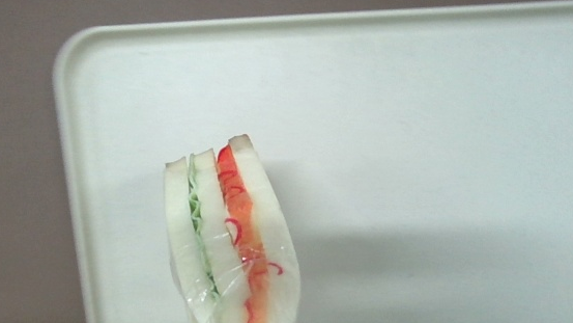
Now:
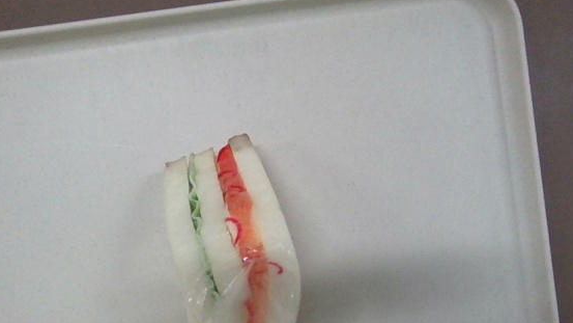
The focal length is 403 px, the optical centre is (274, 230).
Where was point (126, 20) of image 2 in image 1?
[297, 17]
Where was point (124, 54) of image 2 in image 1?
[290, 46]
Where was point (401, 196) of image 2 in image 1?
[502, 193]
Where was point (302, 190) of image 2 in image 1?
[419, 177]
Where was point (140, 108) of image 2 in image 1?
[297, 93]
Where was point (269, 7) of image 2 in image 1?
[419, 16]
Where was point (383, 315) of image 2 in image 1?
[468, 288]
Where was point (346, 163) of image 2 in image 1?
[460, 159]
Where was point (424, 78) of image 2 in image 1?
[544, 91]
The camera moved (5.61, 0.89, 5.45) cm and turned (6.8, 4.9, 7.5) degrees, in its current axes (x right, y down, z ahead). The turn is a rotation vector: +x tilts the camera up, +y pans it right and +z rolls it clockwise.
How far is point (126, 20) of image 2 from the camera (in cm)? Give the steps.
In image 1: (297, 17)
Lens distortion: small
Without the rotation = (297, 17) rotated by (-6.8, -4.9, -7.5) degrees = (239, 76)
Parallax in x = 239 − 126 = 113 px
Pixels from centre = 239 − 274 = -35 px
Depth = (focal length × move right − pixels from centre × move ahead) / parallax = (403 × 5.61 − (-35) × 5.45) / 113 = (2260.83 − (-190.75)) / 113 = 2451.58 / 113 = 21.7 cm
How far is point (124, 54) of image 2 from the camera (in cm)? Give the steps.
In image 1: (290, 46)
Lens distortion: small
Without the rotation = (290, 46) rotated by (-6.8, -4.9, -7.5) degrees = (236, 102)
Parallax in x = 236 − 124 = 112 px
Pixels from centre = 236 − 274 = -38 px
Depth = (focal length × move right − pixels from centre × move ahead) / parallax = (403 × 5.61 − (-38) × 5.45) / 112 = (2260.83 − (-207.1)) / 112 = 2467.93 / 112 = 22.0 cm
